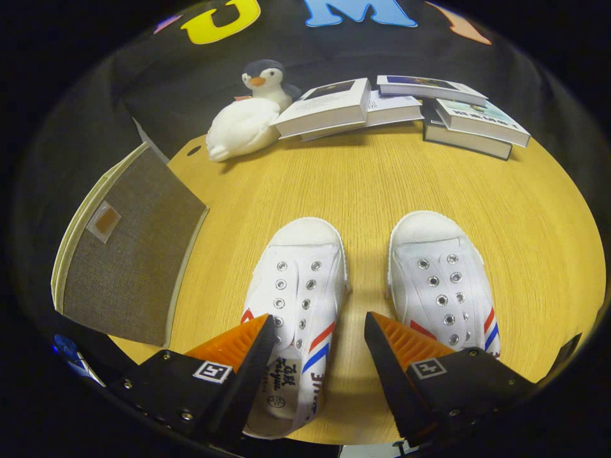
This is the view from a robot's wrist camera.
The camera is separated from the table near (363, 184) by 26 cm.
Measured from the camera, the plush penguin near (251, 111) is 34 cm away.
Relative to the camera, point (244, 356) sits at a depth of 8 cm.
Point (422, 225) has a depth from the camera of 16 cm.
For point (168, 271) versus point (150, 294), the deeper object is point (168, 271).
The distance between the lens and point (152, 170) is 21 cm.
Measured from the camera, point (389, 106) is 29 cm away.
